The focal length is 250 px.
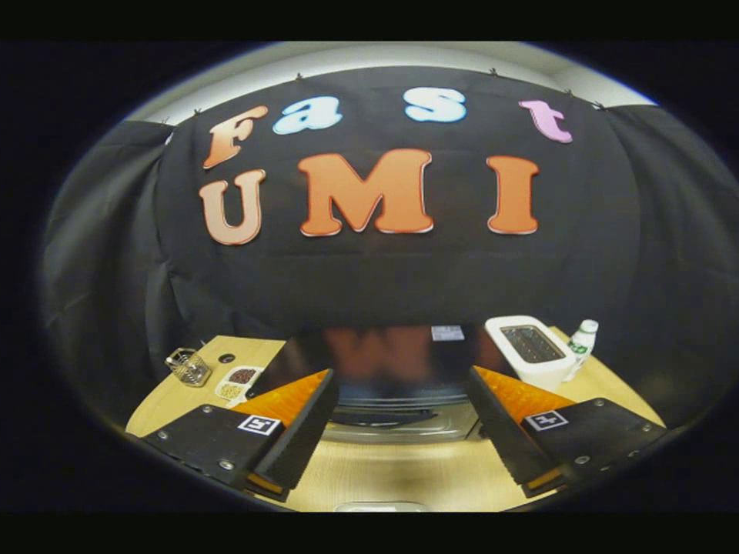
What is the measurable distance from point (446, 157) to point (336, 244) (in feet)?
1.387

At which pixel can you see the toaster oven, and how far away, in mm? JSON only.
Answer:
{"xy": [395, 355], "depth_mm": 406}

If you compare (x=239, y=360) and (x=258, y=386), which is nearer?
(x=258, y=386)

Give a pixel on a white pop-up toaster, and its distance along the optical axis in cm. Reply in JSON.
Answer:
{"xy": [530, 350], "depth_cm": 43.6}

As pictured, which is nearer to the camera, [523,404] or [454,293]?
[523,404]

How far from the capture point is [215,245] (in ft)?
2.569

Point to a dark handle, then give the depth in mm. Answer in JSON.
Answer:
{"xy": [382, 418], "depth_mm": 277}

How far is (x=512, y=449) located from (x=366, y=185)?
701 millimetres

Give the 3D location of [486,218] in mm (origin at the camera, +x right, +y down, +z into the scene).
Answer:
(326, -196, 640)

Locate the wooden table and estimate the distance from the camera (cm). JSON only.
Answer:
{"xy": [402, 469], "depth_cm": 28.5}

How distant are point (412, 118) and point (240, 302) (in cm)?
88.9

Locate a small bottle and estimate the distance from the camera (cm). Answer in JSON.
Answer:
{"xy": [581, 344], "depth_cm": 40.8}

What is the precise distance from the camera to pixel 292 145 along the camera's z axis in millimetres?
653

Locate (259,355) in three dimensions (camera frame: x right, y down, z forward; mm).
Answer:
(-355, 274, 707)

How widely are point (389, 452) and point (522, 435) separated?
15.14 inches

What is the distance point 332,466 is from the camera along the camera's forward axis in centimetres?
30.3

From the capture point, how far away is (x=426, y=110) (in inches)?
22.67

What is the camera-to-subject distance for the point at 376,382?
13.24 inches

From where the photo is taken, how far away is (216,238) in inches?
30.48

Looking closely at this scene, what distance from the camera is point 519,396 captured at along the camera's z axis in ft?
0.298

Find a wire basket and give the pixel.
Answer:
[188,367]

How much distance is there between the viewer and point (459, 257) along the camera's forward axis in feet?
2.235

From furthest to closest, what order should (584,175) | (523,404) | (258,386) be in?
(584,175) → (258,386) → (523,404)
